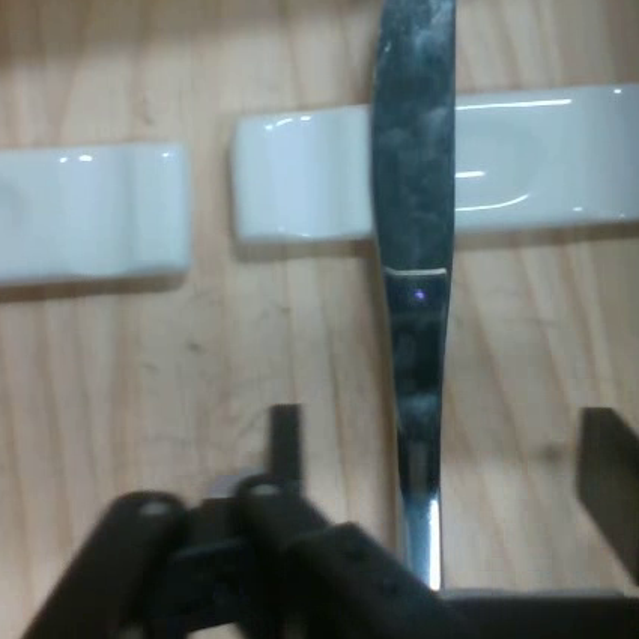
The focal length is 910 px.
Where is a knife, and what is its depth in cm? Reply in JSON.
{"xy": [415, 148], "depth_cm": 22.0}
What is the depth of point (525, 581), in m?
0.221
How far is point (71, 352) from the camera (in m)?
0.230
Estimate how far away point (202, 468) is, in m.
0.226
